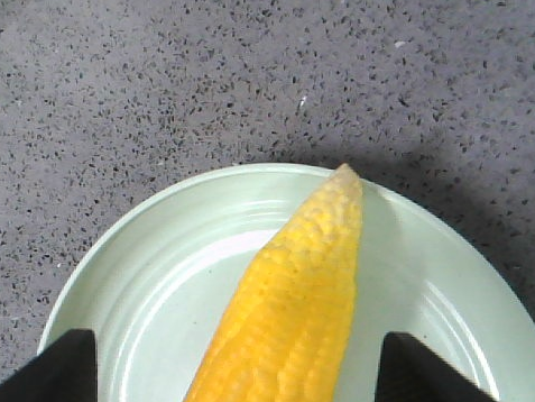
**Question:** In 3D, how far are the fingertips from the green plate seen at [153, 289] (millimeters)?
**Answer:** 110

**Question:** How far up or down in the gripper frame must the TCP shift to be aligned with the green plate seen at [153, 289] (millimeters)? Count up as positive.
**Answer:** -29

